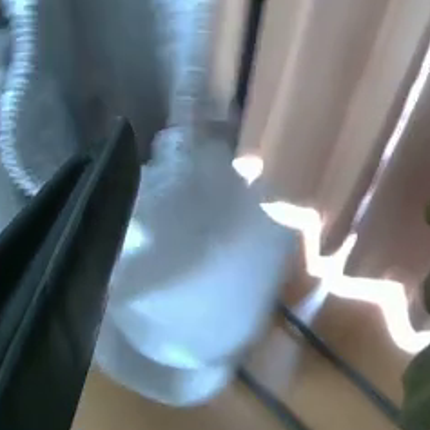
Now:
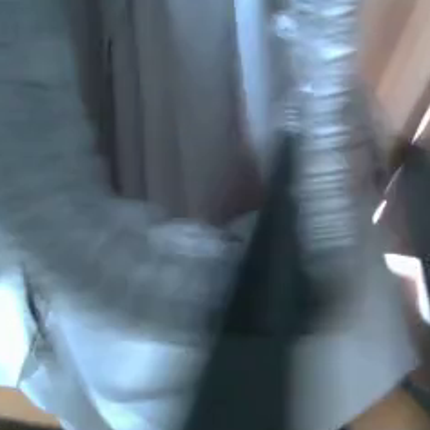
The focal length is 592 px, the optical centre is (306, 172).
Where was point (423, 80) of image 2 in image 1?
[385, 113]
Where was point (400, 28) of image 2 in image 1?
[361, 65]
